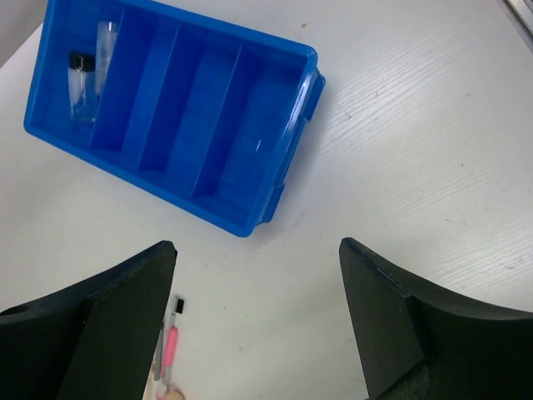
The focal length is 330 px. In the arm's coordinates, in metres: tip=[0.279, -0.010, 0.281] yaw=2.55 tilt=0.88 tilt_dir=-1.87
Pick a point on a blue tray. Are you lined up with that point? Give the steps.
Blue tray: pixel (208, 102)
Where the gripper would land, going straight down: (335, 209)
Gap right in the picture ≈ -0.159 m
Gap up in the picture ≈ 0.140 m
Picture right, in the arm's axes = (cos(yaw), sin(yaw)) = (cos(2.55), sin(2.55)) = (-0.830, 0.558)
Picture up, in the arm's axes = (-sin(yaw), cos(yaw)) = (-0.558, -0.830)
Move = gap right × picture right + gap up × picture up = -0.159 × (-0.830, 0.558) + 0.140 × (-0.558, -0.830) = (0.054, -0.205) m
Goal = tip + move = (0.279, -0.010) + (0.054, -0.205) = (0.333, -0.215) m
Length of the move = √(0.054² + (-0.205)²) = 0.212 m
Lined up (within 0.02 m)? 0.212 ≥ 0.02, so no
